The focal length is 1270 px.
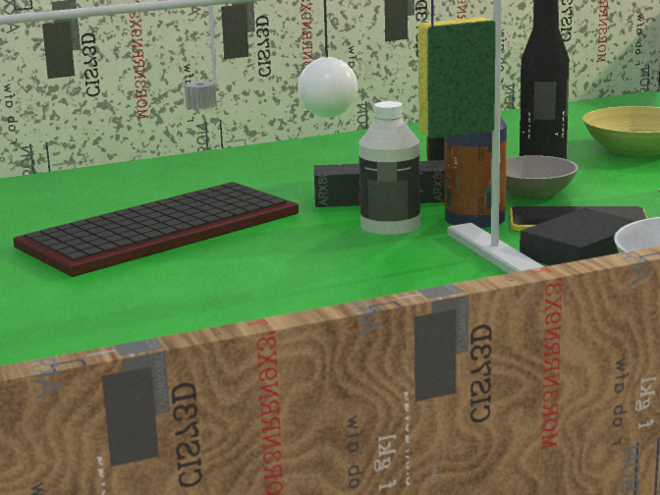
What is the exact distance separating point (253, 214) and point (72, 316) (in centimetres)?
30.5

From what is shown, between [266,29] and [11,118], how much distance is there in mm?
369

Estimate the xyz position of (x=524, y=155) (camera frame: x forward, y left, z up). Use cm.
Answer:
(163.5, -24.9, 11.7)

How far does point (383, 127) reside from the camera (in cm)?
138.9

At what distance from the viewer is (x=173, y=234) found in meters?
1.39

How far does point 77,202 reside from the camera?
1564 millimetres

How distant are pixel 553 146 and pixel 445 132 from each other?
389 mm

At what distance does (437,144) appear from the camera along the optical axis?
5.208 feet

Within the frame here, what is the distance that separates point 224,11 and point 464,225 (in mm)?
535

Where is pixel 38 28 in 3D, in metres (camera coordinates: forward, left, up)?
(1.643, 0.378, 0.283)

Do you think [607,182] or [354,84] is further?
[607,182]

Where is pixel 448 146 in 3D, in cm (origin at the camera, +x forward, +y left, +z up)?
(141.2, -13.1, 11.1)

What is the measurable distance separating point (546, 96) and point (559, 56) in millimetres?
52

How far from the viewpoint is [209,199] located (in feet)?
4.92

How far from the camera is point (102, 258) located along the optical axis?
1.33 meters

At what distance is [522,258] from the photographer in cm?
128.9

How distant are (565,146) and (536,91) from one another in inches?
3.36

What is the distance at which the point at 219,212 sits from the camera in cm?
145.2

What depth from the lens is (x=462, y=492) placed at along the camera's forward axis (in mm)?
794
